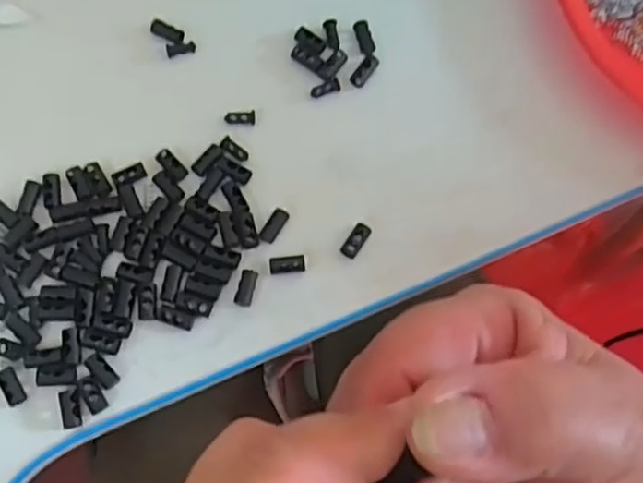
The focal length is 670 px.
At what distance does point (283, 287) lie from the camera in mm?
339

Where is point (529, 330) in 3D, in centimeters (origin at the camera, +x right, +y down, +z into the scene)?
(5.2, 2.3, 17.5)

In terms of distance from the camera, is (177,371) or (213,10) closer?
(177,371)

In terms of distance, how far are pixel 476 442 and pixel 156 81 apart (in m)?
0.30

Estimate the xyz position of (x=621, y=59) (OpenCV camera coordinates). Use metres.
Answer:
(0.169, -0.103, 0.393)

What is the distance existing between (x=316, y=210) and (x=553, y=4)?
17.8 cm

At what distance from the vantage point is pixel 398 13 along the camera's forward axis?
40.0 centimetres

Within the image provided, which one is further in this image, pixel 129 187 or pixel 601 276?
pixel 601 276

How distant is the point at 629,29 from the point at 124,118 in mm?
297

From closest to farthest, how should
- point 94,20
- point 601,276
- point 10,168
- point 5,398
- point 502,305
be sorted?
point 502,305 < point 5,398 < point 10,168 < point 94,20 < point 601,276

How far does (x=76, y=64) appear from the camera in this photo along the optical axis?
372 millimetres

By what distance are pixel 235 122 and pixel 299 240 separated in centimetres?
7.6

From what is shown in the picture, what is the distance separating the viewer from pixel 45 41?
373mm

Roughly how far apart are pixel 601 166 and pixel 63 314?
0.30 metres

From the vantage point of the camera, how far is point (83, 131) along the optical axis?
1.168ft

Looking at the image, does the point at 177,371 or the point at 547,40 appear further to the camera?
the point at 547,40

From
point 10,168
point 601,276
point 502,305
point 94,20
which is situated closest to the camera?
point 502,305

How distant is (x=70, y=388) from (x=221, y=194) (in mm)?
123

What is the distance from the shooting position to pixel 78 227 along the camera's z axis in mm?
337

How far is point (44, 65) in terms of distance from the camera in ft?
1.21

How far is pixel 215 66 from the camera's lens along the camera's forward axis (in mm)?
374

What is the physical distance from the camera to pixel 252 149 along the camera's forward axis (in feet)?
1.19

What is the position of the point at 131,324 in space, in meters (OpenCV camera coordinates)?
(-0.095, 0.041, 0.327)
